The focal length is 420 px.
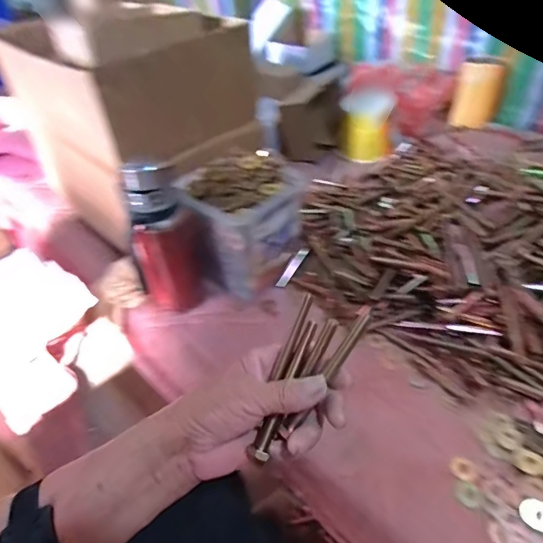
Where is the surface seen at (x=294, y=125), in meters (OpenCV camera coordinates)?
(0.049, -0.317, 0.899)

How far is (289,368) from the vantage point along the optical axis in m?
0.31

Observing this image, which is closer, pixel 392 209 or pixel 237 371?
pixel 237 371

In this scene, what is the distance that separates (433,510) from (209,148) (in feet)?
1.80

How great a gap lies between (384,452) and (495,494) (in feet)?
0.36

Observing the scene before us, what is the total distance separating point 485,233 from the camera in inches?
21.19

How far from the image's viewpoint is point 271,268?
0.63 m

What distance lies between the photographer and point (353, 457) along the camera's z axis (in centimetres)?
45.7

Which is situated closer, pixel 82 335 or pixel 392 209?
pixel 392 209

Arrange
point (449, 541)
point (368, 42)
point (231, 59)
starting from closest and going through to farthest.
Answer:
point (449, 541)
point (231, 59)
point (368, 42)

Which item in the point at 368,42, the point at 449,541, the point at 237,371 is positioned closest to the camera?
the point at 237,371

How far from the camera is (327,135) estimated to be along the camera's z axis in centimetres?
93.2

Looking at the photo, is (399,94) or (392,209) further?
(399,94)

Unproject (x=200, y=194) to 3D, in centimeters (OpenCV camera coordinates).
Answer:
(-10.1, -10.9, 58.9)

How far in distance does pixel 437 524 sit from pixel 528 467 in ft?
0.37

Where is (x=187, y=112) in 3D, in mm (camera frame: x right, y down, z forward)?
(-129, -243, 634)

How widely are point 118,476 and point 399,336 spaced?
0.39 m

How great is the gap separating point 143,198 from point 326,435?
1.159 ft

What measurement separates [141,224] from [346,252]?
0.30 metres

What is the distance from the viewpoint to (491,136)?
0.92 m

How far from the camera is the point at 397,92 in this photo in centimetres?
90.3

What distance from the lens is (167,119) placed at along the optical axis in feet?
2.03

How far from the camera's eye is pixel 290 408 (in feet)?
0.93
